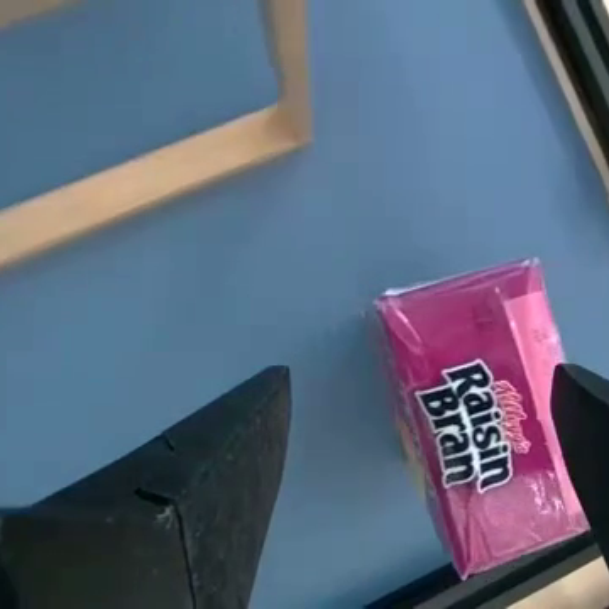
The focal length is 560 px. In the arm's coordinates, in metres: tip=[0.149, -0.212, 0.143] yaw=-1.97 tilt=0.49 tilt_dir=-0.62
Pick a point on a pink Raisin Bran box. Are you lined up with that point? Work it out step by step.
Pink Raisin Bran box: pixel (474, 345)
Spot straight below the gripper: (415, 396)
Error right in the image ~ 0.014 m
Error up in the image ~ 0.011 m
Image right, in the arm's axes = (cos(yaw), sin(yaw)) = (cos(-1.97), sin(-1.97)) = (-0.389, -0.921)
Image up, in the arm's axes = (-sin(yaw), cos(yaw)) = (0.921, -0.389)
Move = error right * image right + error up * image up = 0.014 * (-0.389, -0.921) + 0.011 * (0.921, -0.389) = (0.005, -0.017) m
Goal = tip + move = (0.149, -0.212) + (0.005, -0.017) = (0.154, -0.229) m
Distance to move = sqrt(0.005**2 + (-0.017)**2) = 0.018 m
Lined up (within 0.02 m)? 0.018 < 0.02, so yes
